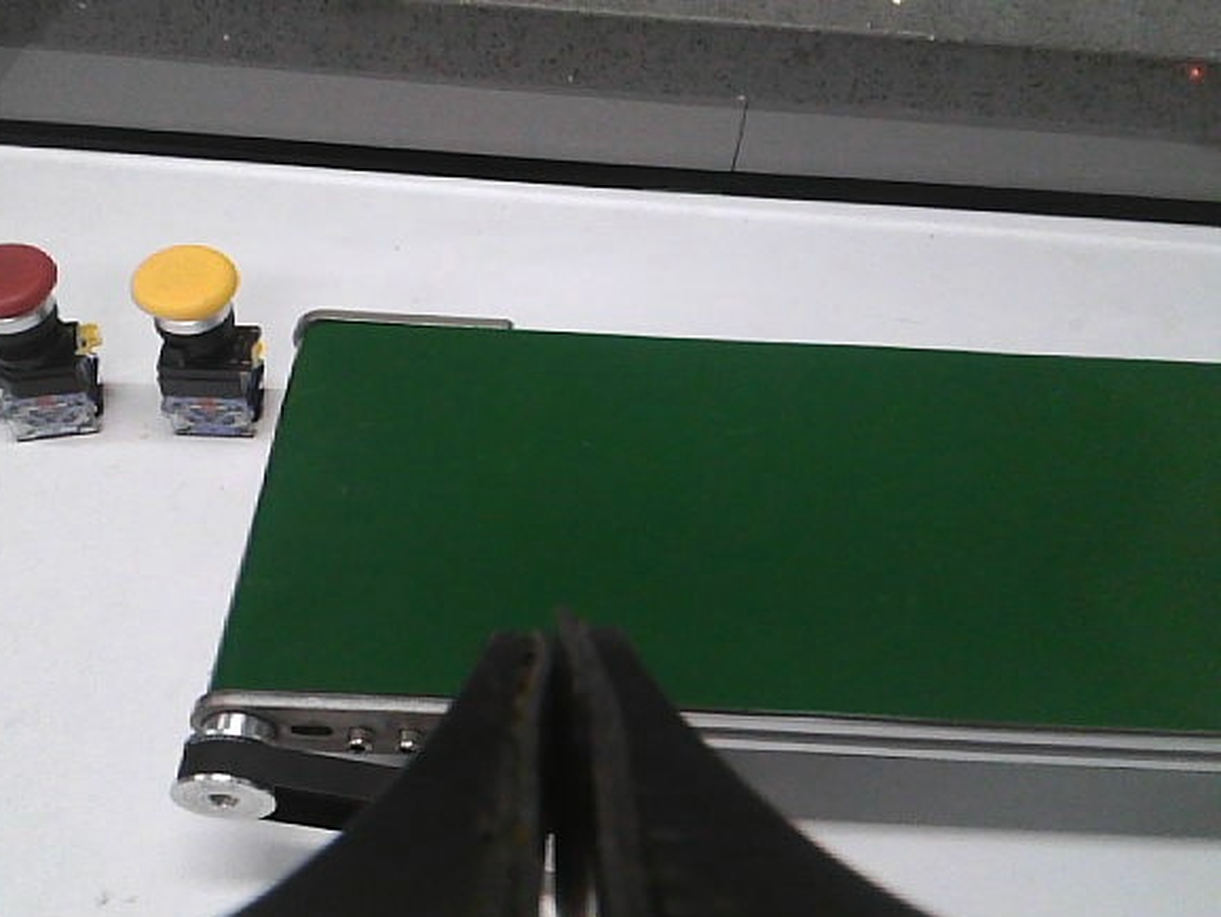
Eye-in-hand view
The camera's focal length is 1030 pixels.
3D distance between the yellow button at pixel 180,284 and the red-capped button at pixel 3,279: 6.2 centimeters
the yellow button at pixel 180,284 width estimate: 3.7 centimeters
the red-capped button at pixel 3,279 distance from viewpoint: 37.7 centimeters
